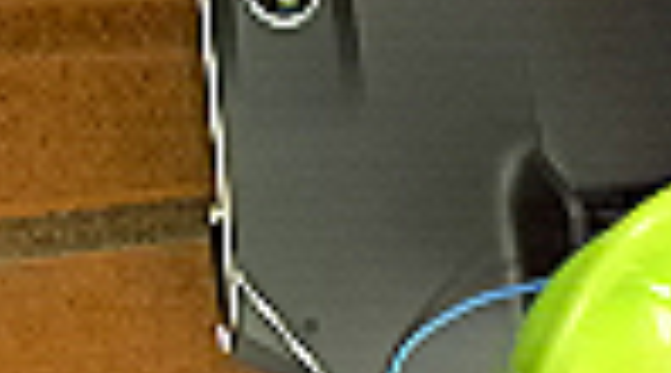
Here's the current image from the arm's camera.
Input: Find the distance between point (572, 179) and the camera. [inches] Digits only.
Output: 17.1
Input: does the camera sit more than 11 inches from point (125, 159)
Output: yes
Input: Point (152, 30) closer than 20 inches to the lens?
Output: no
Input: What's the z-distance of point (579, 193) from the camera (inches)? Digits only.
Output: 16.3
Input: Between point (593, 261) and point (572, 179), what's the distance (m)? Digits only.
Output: 0.327
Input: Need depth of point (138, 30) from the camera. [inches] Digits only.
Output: 27.3
